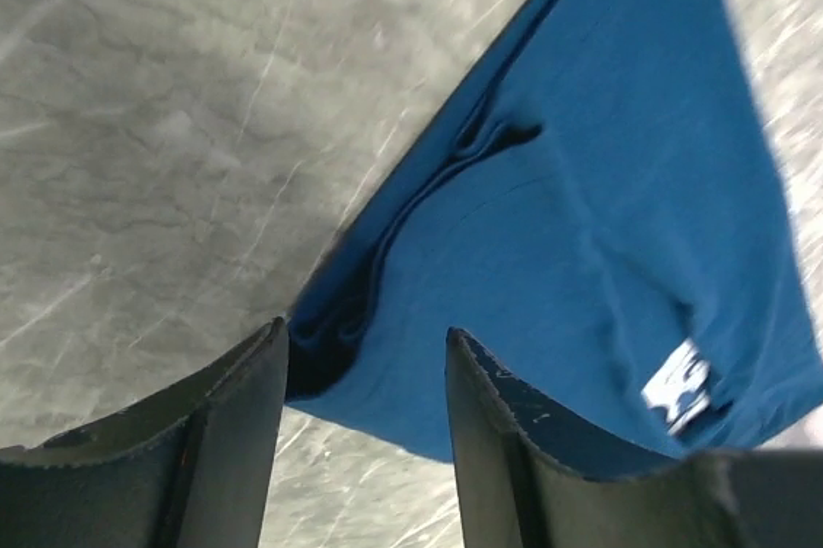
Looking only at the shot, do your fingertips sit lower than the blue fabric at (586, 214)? yes
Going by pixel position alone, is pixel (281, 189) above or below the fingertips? above
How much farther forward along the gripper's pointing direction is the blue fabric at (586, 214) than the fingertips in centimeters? 7.9
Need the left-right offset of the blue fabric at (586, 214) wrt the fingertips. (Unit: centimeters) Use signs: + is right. +8.3
